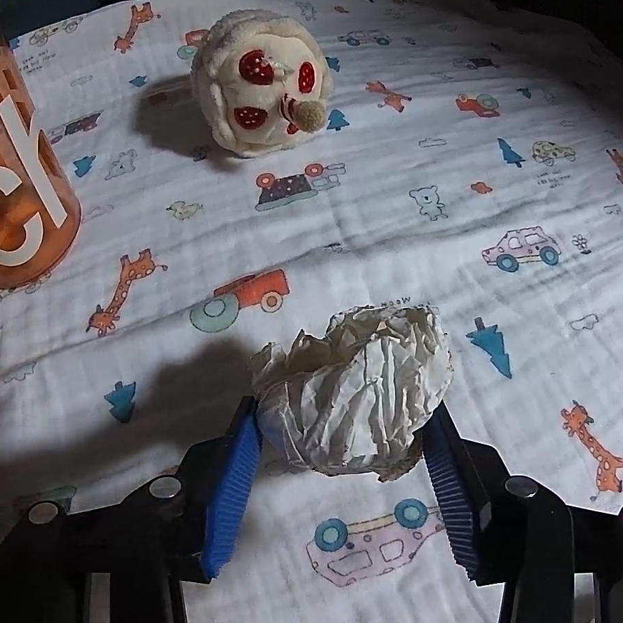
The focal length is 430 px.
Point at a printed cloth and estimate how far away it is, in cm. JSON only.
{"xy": [478, 177], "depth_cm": 25.8}
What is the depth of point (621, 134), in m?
0.325
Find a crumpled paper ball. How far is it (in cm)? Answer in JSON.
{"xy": [355, 389], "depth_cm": 10.1}
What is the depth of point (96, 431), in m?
0.154
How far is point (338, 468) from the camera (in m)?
0.109
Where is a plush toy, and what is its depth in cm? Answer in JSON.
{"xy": [264, 84], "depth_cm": 19.9}
